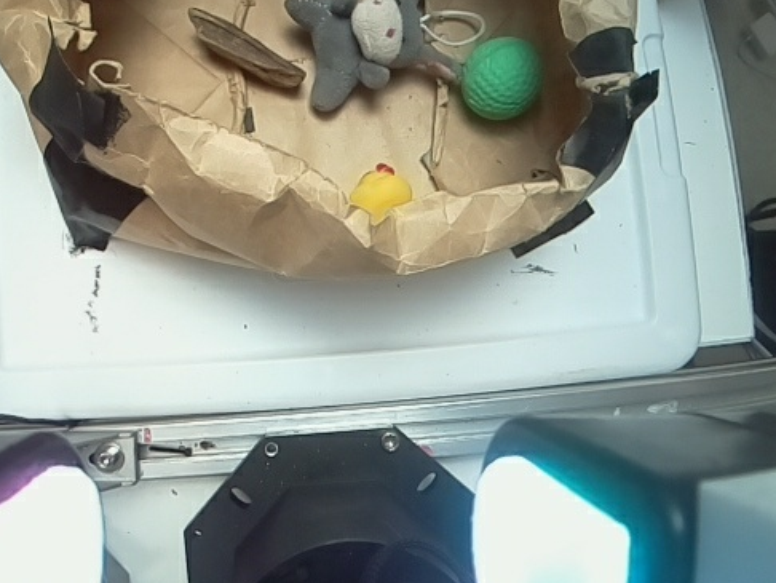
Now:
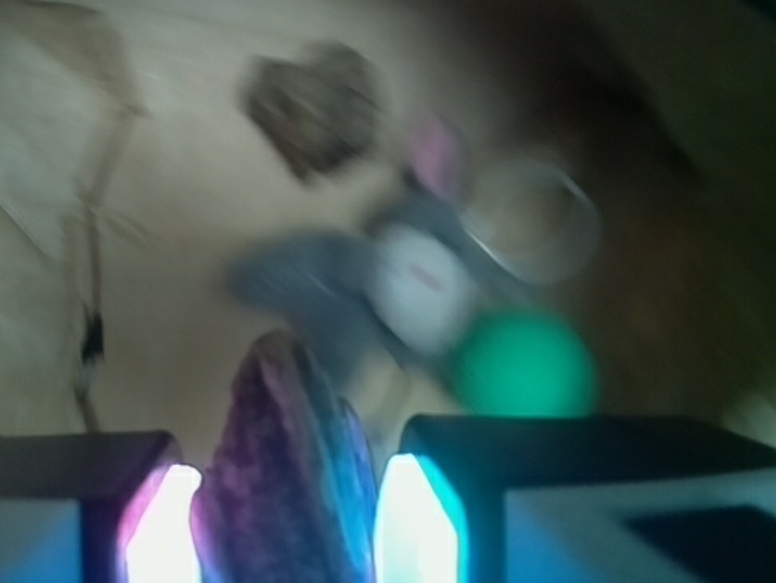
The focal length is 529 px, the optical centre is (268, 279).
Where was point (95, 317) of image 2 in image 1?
[243, 107]
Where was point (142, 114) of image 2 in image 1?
[251, 0]
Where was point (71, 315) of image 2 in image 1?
[230, 109]
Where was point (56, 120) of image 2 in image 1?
[210, 12]
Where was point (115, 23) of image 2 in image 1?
out of view
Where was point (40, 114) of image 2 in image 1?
[202, 10]
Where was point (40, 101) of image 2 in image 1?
[202, 4]
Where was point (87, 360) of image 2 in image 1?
[242, 133]
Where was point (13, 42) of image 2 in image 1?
out of view
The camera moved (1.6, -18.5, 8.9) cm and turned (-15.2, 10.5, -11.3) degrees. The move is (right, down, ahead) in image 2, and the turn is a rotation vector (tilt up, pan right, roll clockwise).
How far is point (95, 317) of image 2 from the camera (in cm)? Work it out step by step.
Match in image 1: (243, 107)
Lens distortion: small
Without the rotation = (243, 107) rotated by (15.2, -10.5, 11.3) degrees = (189, -85)
Disparity in y = -85 - 317 = -402 px
Pixels from centre = -85 - 279 = -364 px
Depth = (focal length * move down - pixels from centre * move ahead) / disparity = (529 * (-18.5) - (-364) * 8.9) / (-402) = (-9786.5 - (-3239.6)) / (-402) = -6546.9 / (-402) = 16.3 cm
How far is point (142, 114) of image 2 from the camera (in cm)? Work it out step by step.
Match in image 1: (251, 0)
Lens distortion: small
Without the rotation = (251, 0) rotated by (15.2, -10.5, 11.3) degrees = (223, -228)
Disparity in y = -228 - 114 = -342 px
Pixels from centre = -228 - 279 = -507 px
Depth = (focal length * move down - pixels from centre * move ahead) / disparity = (529 * (-18.5) - (-507) * 8.9) / (-342) = (-9786.5 - (-4512.3)) / (-342) = -5274.2 / (-342) = 15.4 cm
